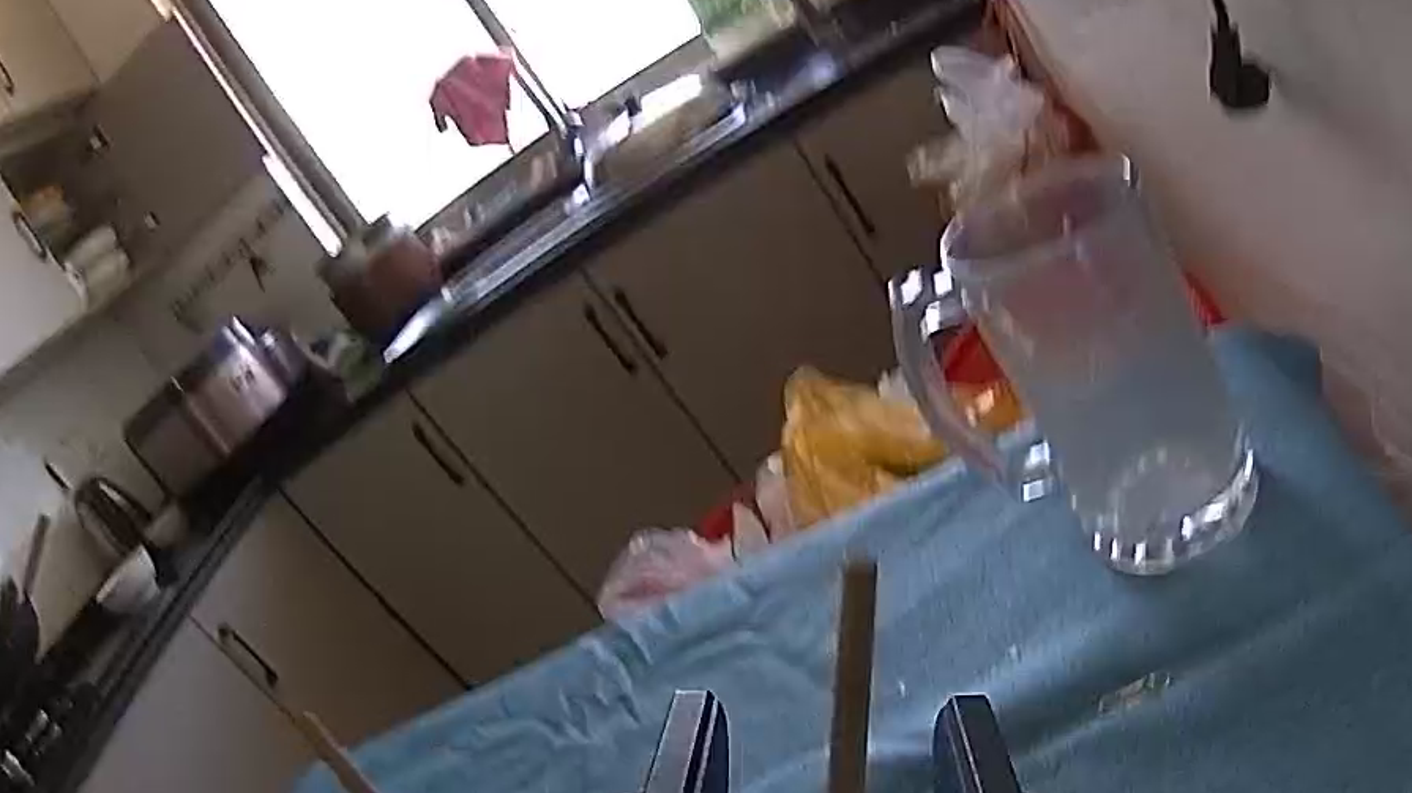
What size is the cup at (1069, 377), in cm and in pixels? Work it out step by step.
Real size: about 16.8 cm
Opposite edges: (981, 200), (1165, 569)
Size in pixels = sqrt((1165 - 981)^2 + (569 - 200)^2) = 412 px
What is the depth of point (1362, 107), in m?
0.404
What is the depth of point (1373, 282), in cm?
50.7
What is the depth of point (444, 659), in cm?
176.2
